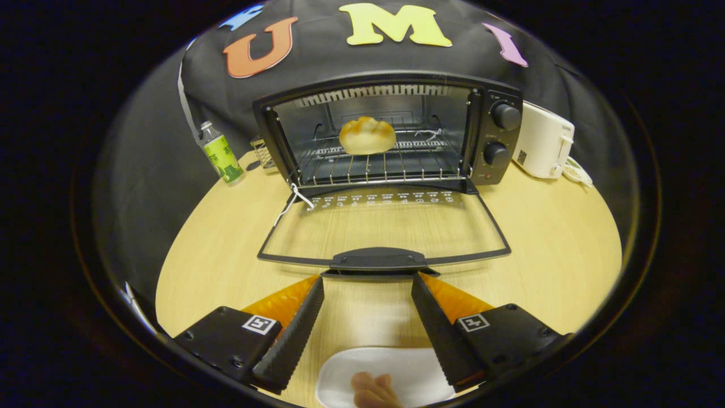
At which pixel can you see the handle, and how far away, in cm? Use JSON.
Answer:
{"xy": [379, 259], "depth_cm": 15.4}

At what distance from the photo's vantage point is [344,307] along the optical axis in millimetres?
163

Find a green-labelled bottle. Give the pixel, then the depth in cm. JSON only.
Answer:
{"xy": [222, 154], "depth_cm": 31.3}

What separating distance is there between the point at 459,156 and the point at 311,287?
246 millimetres

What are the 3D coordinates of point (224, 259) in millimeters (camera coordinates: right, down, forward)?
(-224, 86, 219)

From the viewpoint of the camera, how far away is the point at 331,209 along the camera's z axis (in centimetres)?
27.3

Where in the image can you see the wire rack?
[379, 164]

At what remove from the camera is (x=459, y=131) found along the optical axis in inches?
8.10

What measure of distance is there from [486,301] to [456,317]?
4.37 inches

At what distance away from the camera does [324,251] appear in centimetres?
21.8

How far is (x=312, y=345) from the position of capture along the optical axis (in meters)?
0.131

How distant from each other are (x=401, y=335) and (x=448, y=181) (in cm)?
22.3

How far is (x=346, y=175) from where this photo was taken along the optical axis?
256 mm

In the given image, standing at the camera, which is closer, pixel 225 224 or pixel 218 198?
pixel 225 224

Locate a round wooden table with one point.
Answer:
(544, 250)

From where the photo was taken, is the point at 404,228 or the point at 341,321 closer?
the point at 341,321

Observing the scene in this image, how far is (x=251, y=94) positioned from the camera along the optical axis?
16.19 inches

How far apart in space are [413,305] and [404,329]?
0.030m

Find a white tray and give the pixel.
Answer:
(369, 368)

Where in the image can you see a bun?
(367,135)

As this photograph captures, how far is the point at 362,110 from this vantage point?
0.354 metres

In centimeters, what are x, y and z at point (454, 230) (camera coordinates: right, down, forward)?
(11.2, 2.7, 21.8)

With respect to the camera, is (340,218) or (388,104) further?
(388,104)
